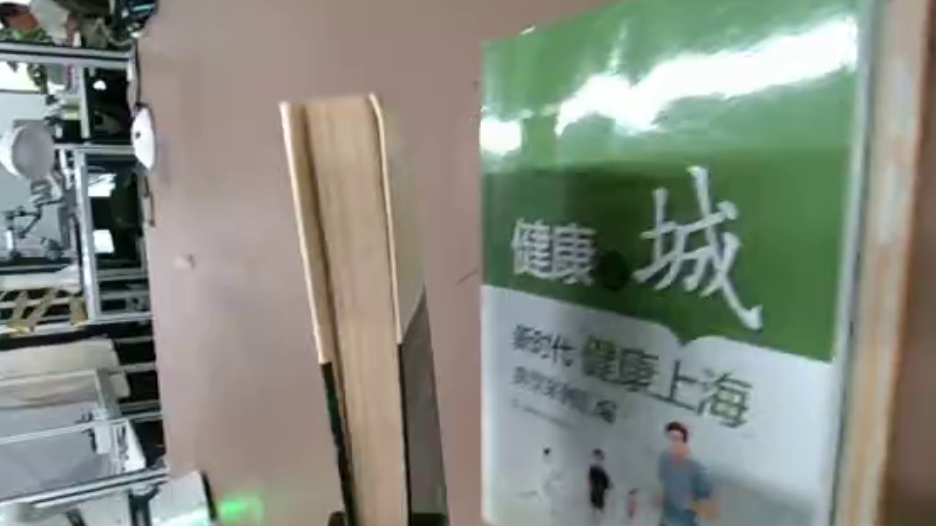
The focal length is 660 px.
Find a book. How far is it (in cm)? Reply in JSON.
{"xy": [699, 139], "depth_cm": 20.8}
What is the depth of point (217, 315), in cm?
111.2
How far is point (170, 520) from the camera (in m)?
1.251
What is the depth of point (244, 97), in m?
0.831
